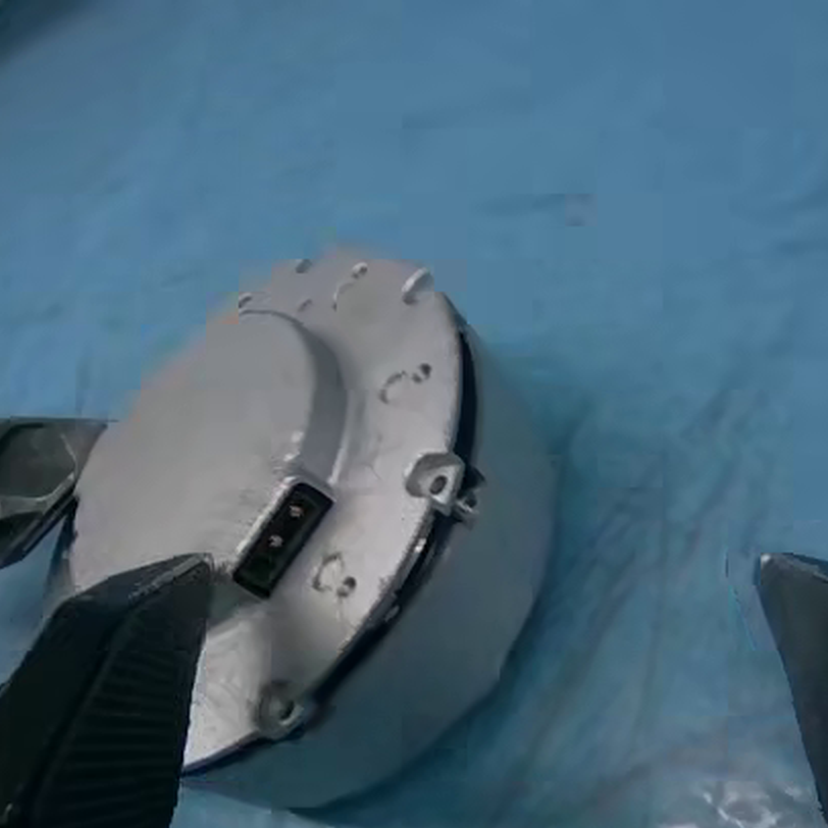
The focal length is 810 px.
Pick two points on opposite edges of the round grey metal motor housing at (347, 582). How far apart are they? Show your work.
Actual size ≈ 7.9 cm
Edges: (189, 349), (446, 727)
Apparent size = √((446 − 189)² + (727 − 349)²) = 457 px
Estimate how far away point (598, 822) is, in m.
0.120
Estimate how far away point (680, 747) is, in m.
0.119
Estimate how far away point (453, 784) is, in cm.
13.4
